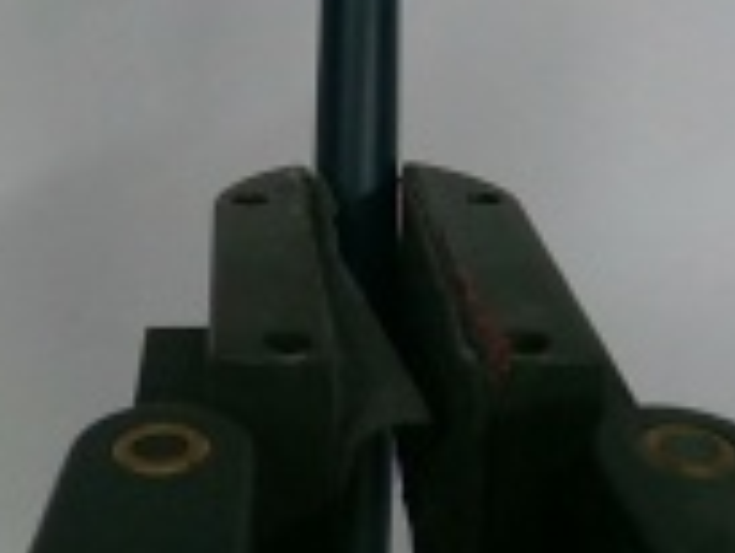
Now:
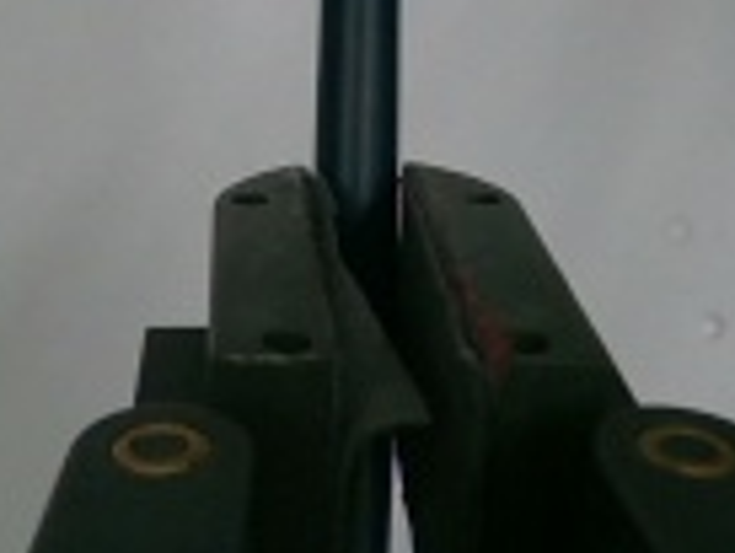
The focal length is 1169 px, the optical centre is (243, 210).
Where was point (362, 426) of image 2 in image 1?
on the gripper
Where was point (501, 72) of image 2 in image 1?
out of view
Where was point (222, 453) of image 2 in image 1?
on the gripper
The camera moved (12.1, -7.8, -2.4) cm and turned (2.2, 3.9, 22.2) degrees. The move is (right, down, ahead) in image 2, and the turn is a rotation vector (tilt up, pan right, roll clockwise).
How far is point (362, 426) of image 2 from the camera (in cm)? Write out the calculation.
Match in image 1: it moves with the camera, so can't triangulate
Depth by eye ≈ 8.0 cm
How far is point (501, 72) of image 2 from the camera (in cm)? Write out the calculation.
Match in image 1: out of view, so can't triangulate
Depth by eye ≈ 17.7 cm
